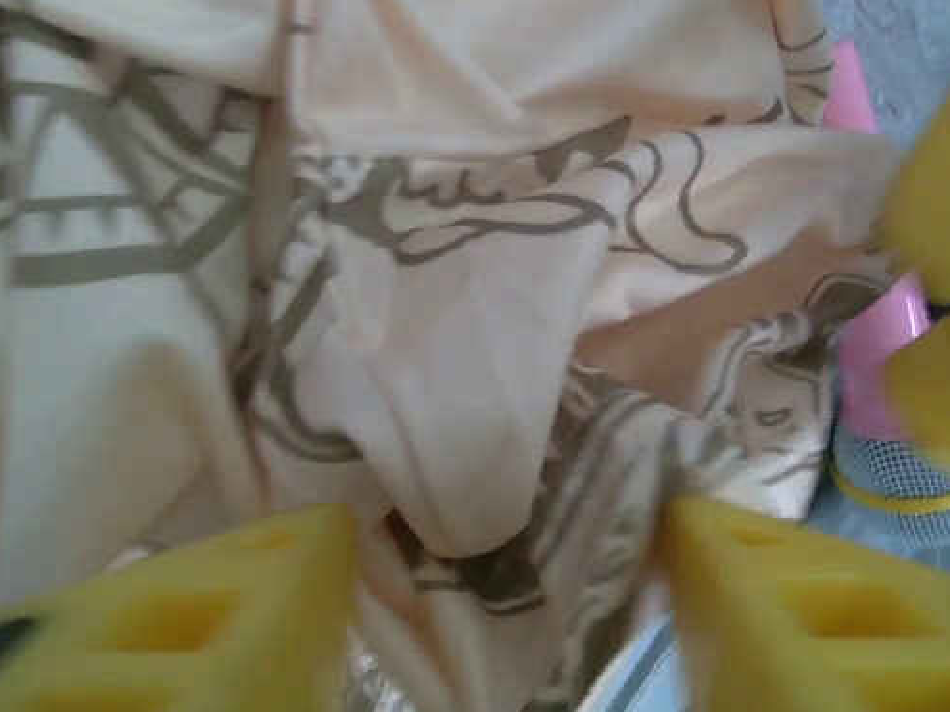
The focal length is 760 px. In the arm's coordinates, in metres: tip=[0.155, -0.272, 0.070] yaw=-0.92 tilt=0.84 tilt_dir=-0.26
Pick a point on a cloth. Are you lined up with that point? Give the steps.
Cloth: pixel (448, 371)
Going straight down, the gripper lands at: (505, 541)
Gap right in the image ~ -0.007 m
Gap up in the image ~ 0.022 m
Image right, in the arm's axes = (cos(yaw), sin(yaw)) = (cos(-0.92), sin(-0.92)) = (0.606, -0.796)
Image up, in the arm's axes = (-sin(yaw), cos(yaw)) = (0.796, 0.606)
Move = gap right * image right + gap up * image up = -0.007 * (0.606, -0.796) + 0.022 * (0.796, 0.606) = (0.013, 0.019) m
Target = tip + move = (0.155, -0.272) + (0.013, 0.019) = (0.168, -0.253) m
Length of the move = sqrt(0.013**2 + 0.019**2) = 0.023 m
Lined up (within 0.02 m)? 0.023 >= 0.02, so no
